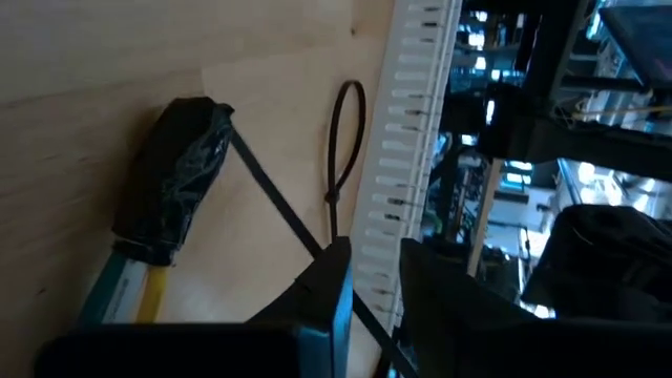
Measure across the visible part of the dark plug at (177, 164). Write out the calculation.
Real span: about 4.9 cm
Edge pixels: (132, 260), (209, 97)
Apparent span = sqrt((209 - 132)^2 + (260 - 97)^2) = 180 px
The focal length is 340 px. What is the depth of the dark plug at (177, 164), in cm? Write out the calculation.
Depth = focal length * real span / apparent span = 340 * 4.9 / 180 = 9.3 cm
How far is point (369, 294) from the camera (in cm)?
28.2
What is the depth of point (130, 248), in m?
0.091
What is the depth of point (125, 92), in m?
0.080
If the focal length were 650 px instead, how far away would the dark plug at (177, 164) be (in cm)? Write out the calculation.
Depth = focal length * real span / apparent span = 650 * 4.9 / 180 = 17.7 cm
